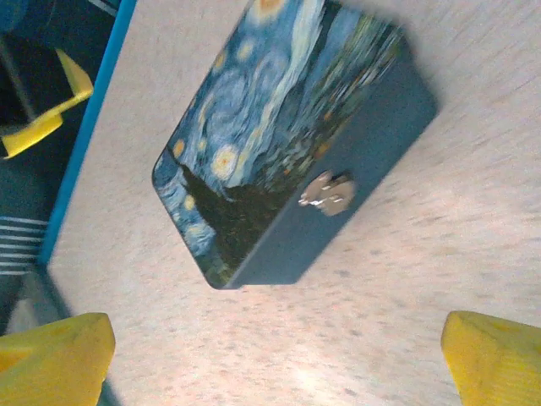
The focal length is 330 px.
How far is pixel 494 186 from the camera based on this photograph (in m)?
0.180

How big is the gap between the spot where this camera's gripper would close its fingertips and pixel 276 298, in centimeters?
17.0

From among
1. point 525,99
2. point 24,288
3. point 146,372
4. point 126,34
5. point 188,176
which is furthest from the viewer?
point 24,288

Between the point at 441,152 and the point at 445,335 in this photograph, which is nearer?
the point at 445,335

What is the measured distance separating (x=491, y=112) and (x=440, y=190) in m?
0.051

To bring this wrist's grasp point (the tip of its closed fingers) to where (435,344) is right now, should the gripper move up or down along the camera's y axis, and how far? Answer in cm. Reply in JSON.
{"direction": "down", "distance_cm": 4.3}

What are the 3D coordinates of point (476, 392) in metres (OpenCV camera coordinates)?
(0.050, 0.045, 0.079)

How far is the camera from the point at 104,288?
44.2 cm

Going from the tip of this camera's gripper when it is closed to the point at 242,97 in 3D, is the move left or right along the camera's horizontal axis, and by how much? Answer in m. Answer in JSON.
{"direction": "left", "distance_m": 0.020}

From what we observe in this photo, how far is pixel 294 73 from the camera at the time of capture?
0.613ft

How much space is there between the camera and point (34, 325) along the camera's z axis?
0.584m

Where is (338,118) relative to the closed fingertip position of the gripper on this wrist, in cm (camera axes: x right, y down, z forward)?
(3.2, -7.8, 7.0)

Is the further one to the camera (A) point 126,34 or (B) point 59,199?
(B) point 59,199

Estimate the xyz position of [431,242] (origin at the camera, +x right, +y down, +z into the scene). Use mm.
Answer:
(95, 21, 195)

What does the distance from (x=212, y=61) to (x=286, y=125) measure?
0.775ft

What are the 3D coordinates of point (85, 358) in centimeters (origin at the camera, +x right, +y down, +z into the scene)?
(-4.7, 3.8, 8.2)

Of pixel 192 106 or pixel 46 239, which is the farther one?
pixel 46 239

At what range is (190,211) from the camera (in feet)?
0.740

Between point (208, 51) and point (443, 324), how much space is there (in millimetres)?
360

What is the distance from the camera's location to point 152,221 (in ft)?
1.293

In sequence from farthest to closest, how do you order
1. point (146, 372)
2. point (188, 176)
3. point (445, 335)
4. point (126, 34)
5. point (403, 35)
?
point (126, 34)
point (146, 372)
point (188, 176)
point (403, 35)
point (445, 335)

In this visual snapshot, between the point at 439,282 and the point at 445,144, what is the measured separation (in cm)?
8.3

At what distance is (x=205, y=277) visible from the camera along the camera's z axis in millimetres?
205

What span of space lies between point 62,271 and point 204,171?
1.525 feet

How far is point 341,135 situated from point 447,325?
10.0cm

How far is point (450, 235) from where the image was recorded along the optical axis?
189mm

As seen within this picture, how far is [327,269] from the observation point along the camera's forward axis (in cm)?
23.6
